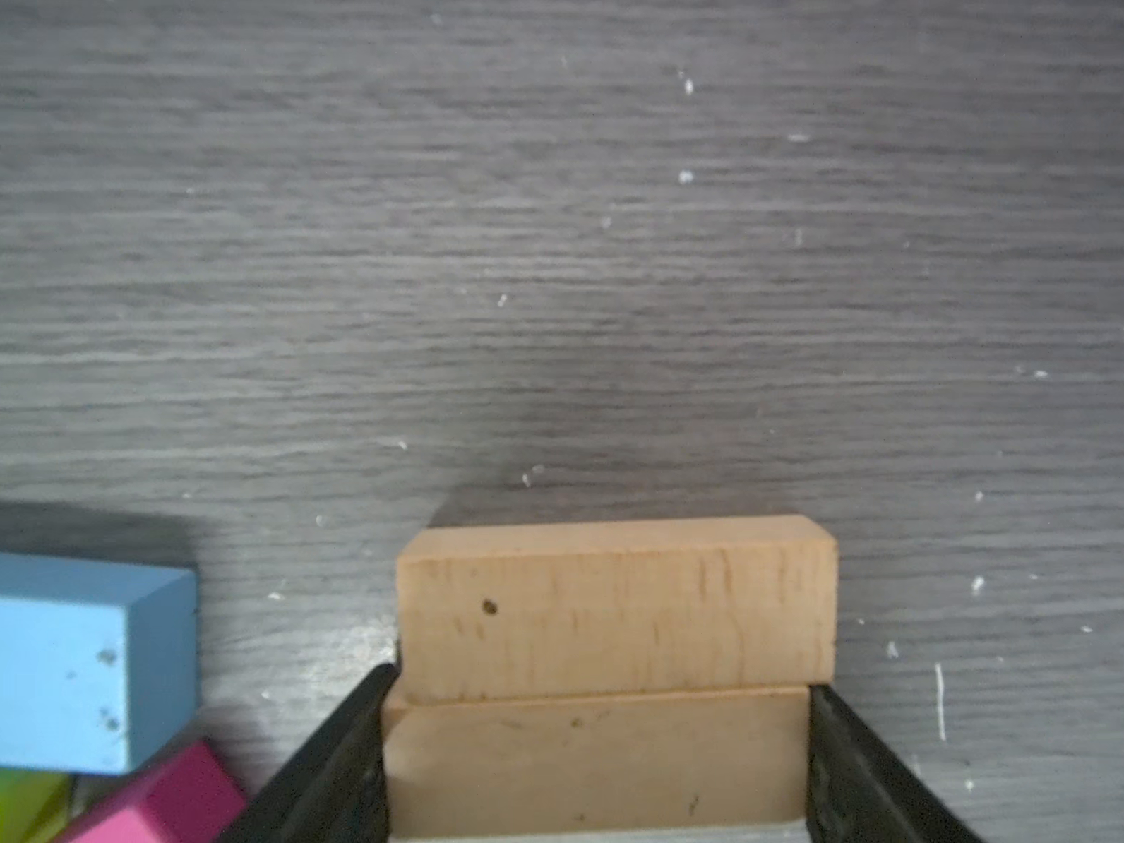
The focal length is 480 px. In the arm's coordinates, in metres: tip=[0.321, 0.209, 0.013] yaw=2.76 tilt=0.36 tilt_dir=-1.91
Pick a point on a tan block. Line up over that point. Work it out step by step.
Tan block: pixel (663, 759)
Spot straight below the gripper: (617, 692)
Gap right in the picture ≈ 0.007 m
Gap up in the picture ≈ 0.003 m
Picture right, in the arm's axes = (cos(yaw), sin(yaw)) = (cos(2.76), sin(2.76)) = (-0.928, 0.372)
Picture up, in the arm's axes = (-sin(yaw), cos(yaw)) = (-0.372, -0.928)
Move = gap right · picture right + gap up · picture up = 0.007 · (-0.928, 0.372) + 0.003 · (-0.372, -0.928) = (-0.008, 0.000) m
Target = tip + move = (0.321, 0.209) + (-0.008, 0.000) = (0.313, 0.209) m
Distance to move = √((-0.008)² + 0.000²) = 0.008 m
Lined up before moving (within 0.02 m)? 0.008 < 0.02, so yes
